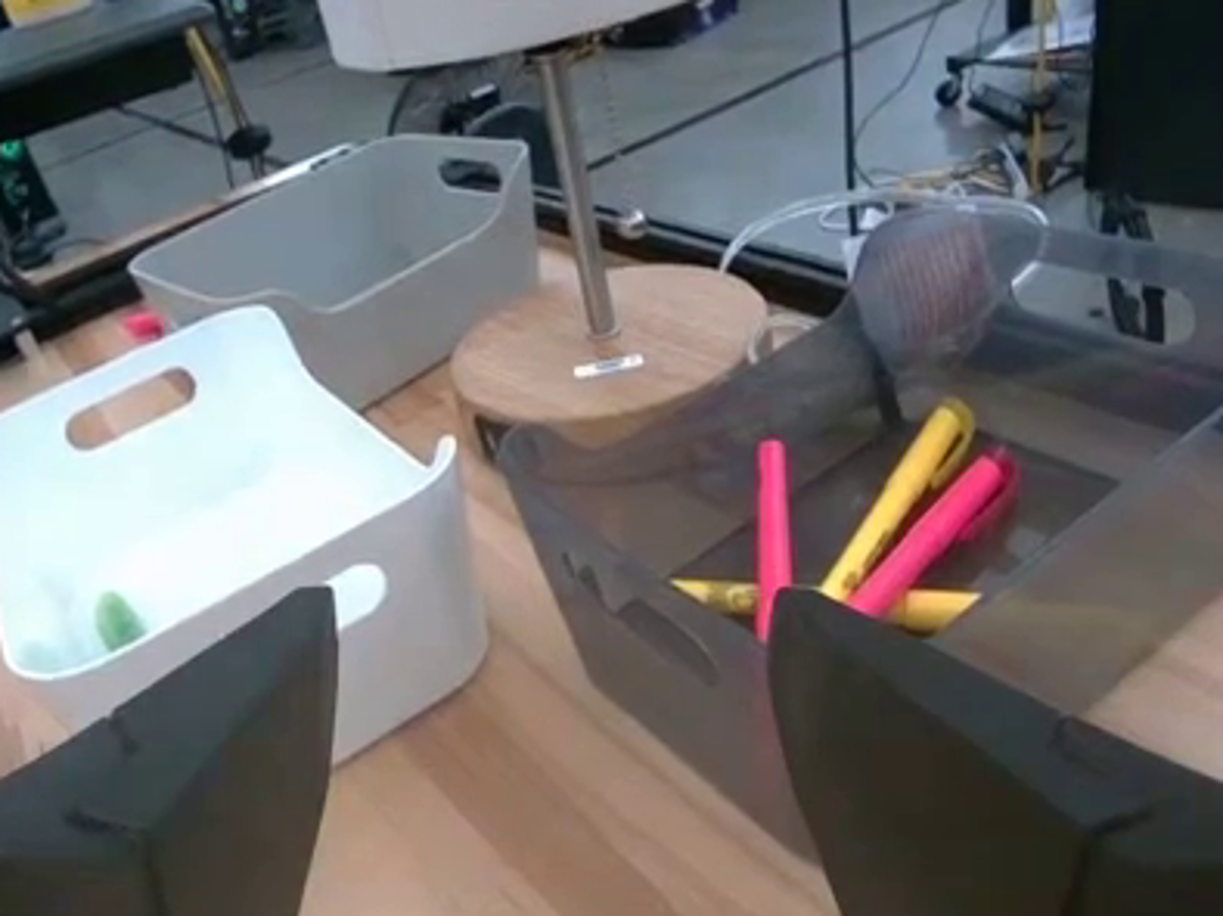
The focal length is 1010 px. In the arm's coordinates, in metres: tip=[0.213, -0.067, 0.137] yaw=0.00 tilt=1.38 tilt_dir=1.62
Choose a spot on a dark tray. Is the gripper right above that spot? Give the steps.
Dark tray: at (1221, 361)
Going straight down, the gripper lands: below the picture
Gap right in the picture ≈ 0.188 m
Gap up in the picture ≈ 0.176 m
Picture right, in the arm's axes = (cos(yaw), sin(yaw)) = (cos(0.00), sin(0.00)) = (1.000, 0.000)
Picture up, in the arm's axes = (-sin(yaw), cos(yaw)) = (0.000, 1.000)
Move = gap right * picture right + gap up * picture up = 0.188 * (1.000, 0.000) + 0.176 * (0.000, 1.000) = (0.188, 0.176) m
Goal = tip + move = (0.213, -0.067) + (0.188, 0.176) = (0.401, 0.109) m
Length of the move = sqrt(0.188^2 + 0.176^2) = 0.258 m
Lined up (within 0.02 m)? 0.258 >= 0.02, so no
